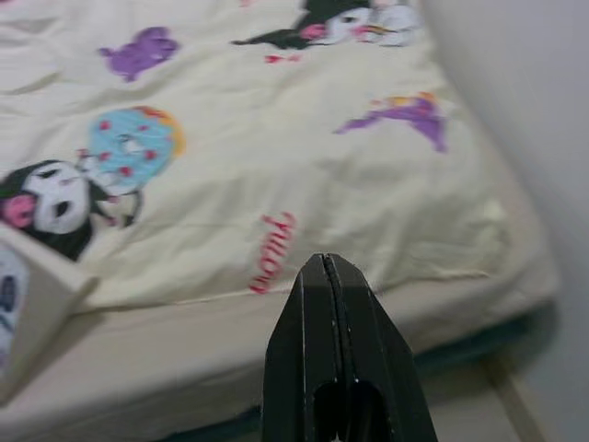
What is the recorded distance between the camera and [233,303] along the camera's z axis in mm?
409

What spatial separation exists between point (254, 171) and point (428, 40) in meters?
0.34

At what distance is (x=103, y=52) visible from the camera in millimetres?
576

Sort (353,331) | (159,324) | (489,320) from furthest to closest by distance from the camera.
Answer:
(489,320), (159,324), (353,331)

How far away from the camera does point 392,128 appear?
43.0 centimetres

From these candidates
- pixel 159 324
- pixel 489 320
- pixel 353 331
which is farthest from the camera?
pixel 489 320

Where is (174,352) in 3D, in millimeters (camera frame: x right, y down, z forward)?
(-122, 133, 384)

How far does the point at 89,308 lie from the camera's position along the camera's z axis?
0.41 meters

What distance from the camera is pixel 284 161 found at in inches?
16.53

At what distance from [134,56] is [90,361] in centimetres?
43.0

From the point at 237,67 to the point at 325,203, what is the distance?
273 mm

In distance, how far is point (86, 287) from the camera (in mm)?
408

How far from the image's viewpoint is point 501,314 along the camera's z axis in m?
0.47

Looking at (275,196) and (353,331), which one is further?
(275,196)

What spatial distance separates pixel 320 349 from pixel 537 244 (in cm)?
48.6

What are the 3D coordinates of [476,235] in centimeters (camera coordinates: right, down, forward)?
(20.1, 1.8, 42.6)

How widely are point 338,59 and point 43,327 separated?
47.8cm

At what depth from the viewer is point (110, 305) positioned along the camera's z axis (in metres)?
0.40

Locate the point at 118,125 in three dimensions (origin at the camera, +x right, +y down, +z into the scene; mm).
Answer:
(-228, -120, 491)

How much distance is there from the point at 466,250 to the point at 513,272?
72 millimetres

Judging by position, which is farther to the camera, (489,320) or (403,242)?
(489,320)

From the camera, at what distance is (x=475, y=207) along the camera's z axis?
420 mm

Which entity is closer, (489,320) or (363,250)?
(363,250)
